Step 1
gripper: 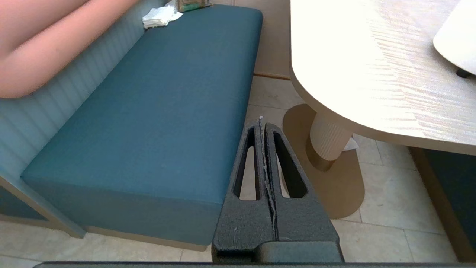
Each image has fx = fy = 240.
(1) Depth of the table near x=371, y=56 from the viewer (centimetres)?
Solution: 48.0cm
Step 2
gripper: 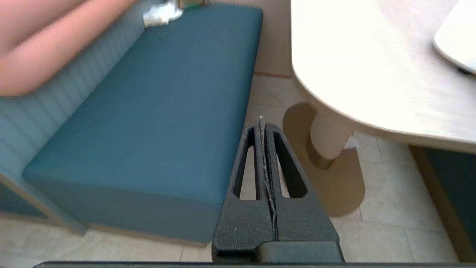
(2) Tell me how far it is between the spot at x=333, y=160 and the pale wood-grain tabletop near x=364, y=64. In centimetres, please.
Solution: 77.9cm
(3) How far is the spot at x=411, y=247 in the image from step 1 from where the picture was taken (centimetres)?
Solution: 101.9cm
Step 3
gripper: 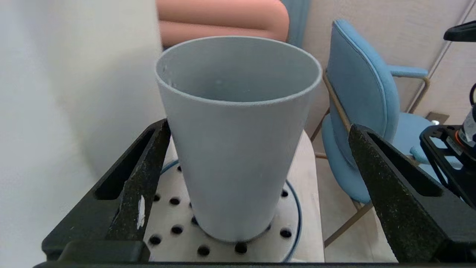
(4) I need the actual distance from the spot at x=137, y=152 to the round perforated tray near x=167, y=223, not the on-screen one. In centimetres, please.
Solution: 9.7cm
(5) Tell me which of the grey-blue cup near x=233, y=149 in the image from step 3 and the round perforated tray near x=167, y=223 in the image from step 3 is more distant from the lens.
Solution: the round perforated tray
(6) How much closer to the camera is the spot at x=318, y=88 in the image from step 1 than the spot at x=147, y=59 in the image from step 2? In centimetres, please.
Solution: 55.6cm
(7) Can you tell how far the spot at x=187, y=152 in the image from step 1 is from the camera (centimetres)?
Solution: 66.1cm
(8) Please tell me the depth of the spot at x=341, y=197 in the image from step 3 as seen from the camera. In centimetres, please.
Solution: 120.1cm
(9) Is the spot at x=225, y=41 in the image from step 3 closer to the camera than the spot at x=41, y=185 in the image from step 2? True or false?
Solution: true
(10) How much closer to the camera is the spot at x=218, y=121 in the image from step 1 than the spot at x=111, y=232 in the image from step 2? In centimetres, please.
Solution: 22.1cm
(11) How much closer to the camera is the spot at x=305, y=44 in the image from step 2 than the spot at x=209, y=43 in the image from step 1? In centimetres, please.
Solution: 58.0cm
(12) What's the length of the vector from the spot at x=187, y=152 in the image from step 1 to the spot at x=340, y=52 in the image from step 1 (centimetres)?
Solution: 43.8cm
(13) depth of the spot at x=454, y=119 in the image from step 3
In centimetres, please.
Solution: 113.3cm
